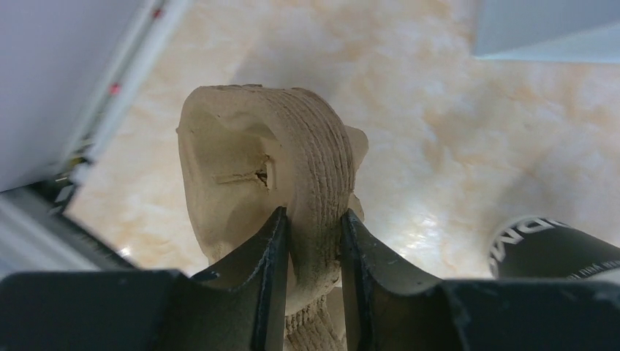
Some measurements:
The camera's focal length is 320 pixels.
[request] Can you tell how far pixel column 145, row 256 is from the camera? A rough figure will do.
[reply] 11 inches.
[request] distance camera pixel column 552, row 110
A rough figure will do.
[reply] 9 inches.
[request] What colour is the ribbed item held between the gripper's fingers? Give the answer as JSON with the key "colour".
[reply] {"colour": "tan"}
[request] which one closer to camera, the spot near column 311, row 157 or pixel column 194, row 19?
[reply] The spot near column 311, row 157.
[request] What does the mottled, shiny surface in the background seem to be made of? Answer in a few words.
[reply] Polished stone or a marble-like material
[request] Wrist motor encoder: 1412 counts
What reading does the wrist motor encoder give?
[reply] The wrist motor encoder reads 1412 counts.
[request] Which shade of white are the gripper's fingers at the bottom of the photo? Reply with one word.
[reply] Black
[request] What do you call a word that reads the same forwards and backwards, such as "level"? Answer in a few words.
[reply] A palindrome
